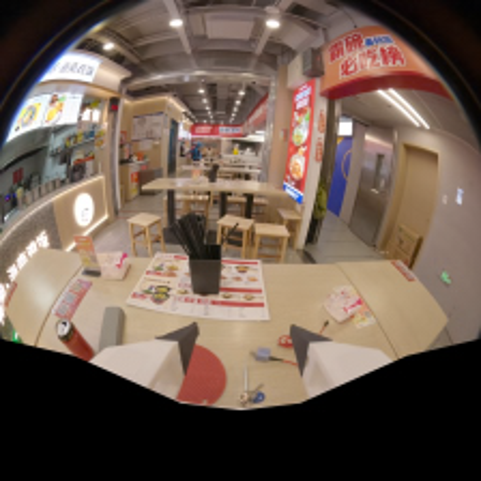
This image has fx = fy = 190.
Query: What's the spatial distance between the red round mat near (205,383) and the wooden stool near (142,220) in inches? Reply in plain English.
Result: About 73.4 inches apart.
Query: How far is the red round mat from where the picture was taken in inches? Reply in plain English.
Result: That's 11.7 inches.
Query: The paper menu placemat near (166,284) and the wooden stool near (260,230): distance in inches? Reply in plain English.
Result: Roughly 50.9 inches in a straight line.
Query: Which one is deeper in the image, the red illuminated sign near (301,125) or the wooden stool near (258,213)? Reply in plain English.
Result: The wooden stool is the more distant one.
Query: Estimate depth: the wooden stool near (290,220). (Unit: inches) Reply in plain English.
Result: That's 96.4 inches.
